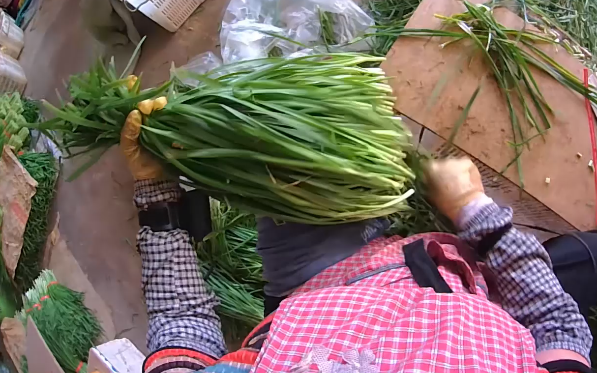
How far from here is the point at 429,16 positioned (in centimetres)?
47.4

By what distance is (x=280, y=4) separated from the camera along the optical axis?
0.995 meters

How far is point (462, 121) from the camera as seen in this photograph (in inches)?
17.81

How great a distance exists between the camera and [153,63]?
1.115 metres

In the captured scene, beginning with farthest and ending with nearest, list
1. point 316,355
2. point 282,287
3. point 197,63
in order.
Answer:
point 197,63 → point 282,287 → point 316,355

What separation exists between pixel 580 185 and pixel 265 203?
57.8 centimetres

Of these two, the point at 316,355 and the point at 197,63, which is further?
the point at 197,63

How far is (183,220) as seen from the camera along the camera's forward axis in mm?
400

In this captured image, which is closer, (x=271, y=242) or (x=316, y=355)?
(x=316, y=355)

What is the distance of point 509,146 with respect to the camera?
43.0cm

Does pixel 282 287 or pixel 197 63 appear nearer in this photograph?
pixel 282 287

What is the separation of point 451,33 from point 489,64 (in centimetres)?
9.5

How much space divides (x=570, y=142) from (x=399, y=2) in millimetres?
764

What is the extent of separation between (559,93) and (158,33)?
1.426 m

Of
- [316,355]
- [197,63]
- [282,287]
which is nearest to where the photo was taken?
[316,355]

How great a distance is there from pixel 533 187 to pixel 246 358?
52.1cm

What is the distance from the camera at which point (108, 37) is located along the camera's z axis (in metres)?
1.069

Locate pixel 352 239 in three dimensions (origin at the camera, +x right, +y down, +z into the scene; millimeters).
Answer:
(83, 83, 463)

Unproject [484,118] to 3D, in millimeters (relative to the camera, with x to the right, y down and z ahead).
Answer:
(321, -116, 442)

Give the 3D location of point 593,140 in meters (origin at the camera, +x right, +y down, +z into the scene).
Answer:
(0.592, -0.084, 0.386)

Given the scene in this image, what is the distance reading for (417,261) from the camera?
0.350 metres

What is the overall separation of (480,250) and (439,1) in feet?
1.568

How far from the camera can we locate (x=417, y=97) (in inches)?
18.62
